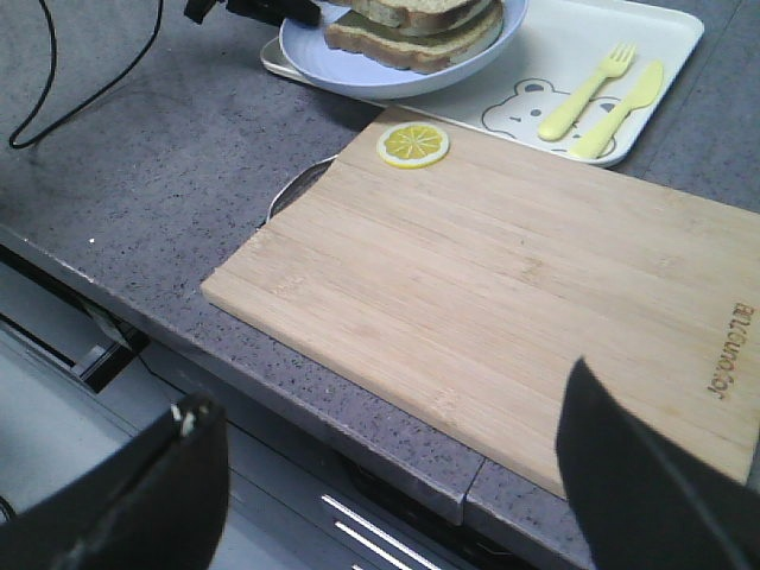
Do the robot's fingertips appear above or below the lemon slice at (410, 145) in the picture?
below
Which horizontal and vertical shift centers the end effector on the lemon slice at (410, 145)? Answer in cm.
2.1 cm to the right, 0.0 cm up
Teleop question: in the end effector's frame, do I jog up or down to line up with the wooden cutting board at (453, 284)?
down
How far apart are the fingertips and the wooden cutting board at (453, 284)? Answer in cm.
approx. 26.8 cm
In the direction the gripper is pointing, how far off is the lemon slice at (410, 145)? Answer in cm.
approx. 38.0 cm
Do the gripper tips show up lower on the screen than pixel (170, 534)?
no
